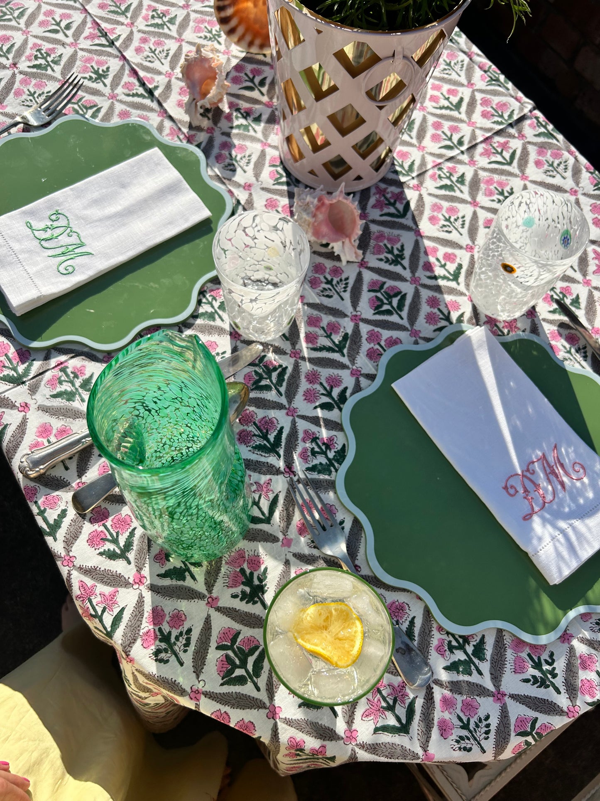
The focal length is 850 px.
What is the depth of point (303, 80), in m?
0.68
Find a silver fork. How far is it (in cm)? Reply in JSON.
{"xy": [338, 550], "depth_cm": 63.6}
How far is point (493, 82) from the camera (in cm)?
87.3
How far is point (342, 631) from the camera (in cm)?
57.9
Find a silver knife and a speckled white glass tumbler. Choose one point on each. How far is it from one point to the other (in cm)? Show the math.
Silver knife: at (83, 438), depth ≈ 65.1 cm
Speckled white glass tumbler: at (526, 252), depth ≈ 71.9 cm
Offset in the image plane ≈ 39.1 cm
Depth offset = 71.9 − 65.1 = 6.8 cm
Total distance = √(offset in the image plane² + depth offset²) = √(39.1² + 6.8²) = 39.7 cm
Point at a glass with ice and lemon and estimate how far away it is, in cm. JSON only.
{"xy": [328, 636], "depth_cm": 57.6}
